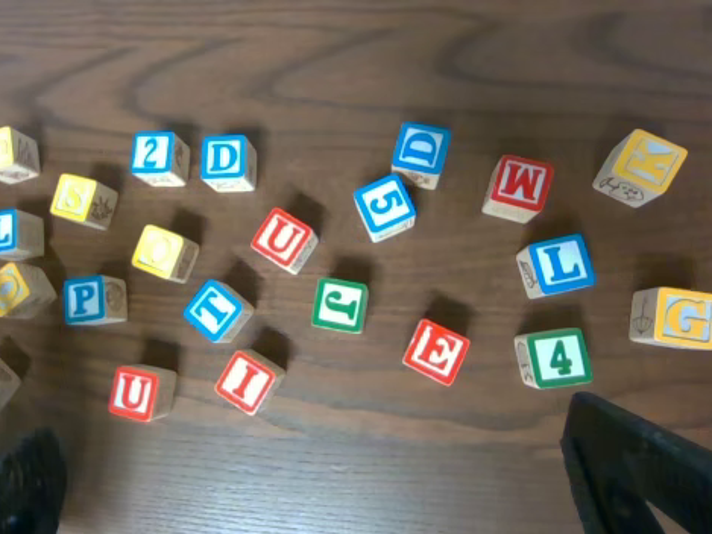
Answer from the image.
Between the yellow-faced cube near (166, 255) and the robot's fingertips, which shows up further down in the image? the robot's fingertips
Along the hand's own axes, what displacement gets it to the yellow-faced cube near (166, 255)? 0.088 m left; 0.055 m down; 0.228 m forward
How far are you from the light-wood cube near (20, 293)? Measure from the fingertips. 0.314 m
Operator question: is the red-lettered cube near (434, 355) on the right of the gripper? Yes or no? yes
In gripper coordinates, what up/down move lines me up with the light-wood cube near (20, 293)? 0.085 m down
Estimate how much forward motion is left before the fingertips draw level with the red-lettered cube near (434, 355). 0.168 m
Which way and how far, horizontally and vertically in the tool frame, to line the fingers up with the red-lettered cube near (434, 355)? 0.079 m right; 0.092 m down
